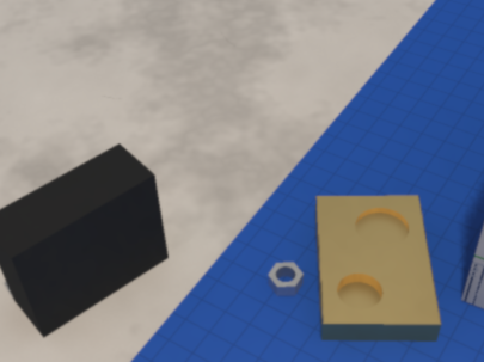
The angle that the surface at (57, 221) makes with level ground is 1 degree.
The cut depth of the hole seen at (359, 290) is 6 mm.
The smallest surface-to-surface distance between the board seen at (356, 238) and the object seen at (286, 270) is 7 mm.
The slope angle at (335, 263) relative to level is 0 degrees.
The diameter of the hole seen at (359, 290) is 18 mm.
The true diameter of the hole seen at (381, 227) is 23 mm.
